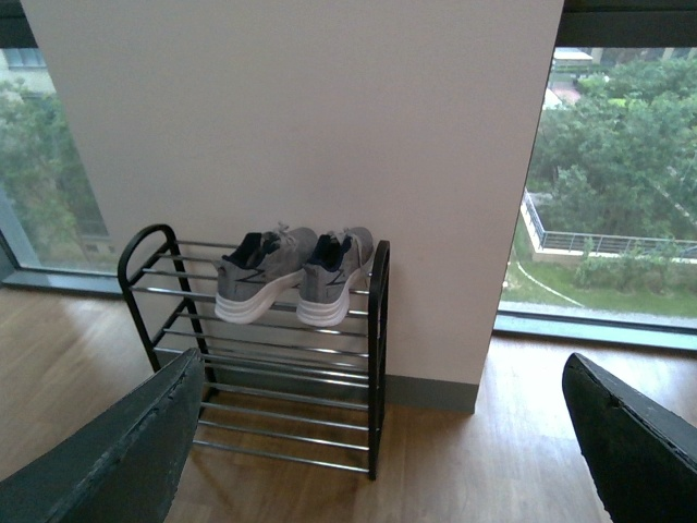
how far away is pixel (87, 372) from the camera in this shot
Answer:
1.321 m
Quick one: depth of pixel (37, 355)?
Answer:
1.381 m
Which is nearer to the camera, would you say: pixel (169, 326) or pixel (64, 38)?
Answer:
pixel (64, 38)
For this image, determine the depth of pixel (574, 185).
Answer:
0.976 m
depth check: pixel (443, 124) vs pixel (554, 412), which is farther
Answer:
pixel (554, 412)
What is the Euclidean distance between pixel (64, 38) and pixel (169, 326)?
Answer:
0.545 m
